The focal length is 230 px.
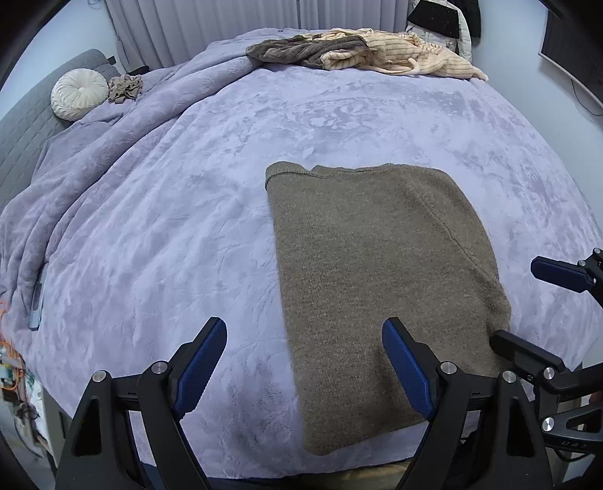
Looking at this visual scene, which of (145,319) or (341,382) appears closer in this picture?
(341,382)

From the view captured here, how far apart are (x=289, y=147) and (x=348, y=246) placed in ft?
0.742

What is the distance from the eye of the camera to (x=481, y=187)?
0.875 feet

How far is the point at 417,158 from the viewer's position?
0.992 feet

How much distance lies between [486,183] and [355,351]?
338mm

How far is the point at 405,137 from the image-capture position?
0.328 metres

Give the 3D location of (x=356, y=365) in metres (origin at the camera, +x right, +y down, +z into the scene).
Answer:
(0.035, 0.071, 0.139)

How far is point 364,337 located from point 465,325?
0.086m

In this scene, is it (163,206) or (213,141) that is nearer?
(163,206)

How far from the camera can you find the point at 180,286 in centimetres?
23.0

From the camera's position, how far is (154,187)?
0.318 m

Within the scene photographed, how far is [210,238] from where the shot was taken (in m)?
0.258

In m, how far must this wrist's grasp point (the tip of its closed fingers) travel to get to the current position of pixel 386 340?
0.048

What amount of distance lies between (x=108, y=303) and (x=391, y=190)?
1.221ft

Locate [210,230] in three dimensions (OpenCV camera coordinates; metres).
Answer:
(-0.111, -0.031, 0.263)

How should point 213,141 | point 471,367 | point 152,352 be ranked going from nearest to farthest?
point 471,367
point 152,352
point 213,141

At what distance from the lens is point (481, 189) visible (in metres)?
0.265

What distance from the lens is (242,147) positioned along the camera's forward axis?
346 millimetres

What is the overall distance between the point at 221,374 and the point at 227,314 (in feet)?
0.192

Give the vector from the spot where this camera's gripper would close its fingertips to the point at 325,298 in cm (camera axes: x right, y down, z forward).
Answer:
(1.6, -0.5, 3.5)

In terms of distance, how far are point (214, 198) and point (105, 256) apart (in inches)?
7.98

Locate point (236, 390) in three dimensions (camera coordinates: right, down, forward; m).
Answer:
(-0.058, 0.116, 0.174)

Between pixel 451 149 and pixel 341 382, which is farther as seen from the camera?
pixel 451 149

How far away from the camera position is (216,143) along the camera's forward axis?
0.360 metres

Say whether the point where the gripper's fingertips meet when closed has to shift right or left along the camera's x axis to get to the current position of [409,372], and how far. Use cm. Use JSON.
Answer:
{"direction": "right", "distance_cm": 4.3}

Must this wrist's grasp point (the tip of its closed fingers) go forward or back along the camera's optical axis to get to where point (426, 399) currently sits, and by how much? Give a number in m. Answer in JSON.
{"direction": "back", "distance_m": 0.069}

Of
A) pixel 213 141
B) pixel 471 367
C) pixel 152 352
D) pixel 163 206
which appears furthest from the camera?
pixel 213 141
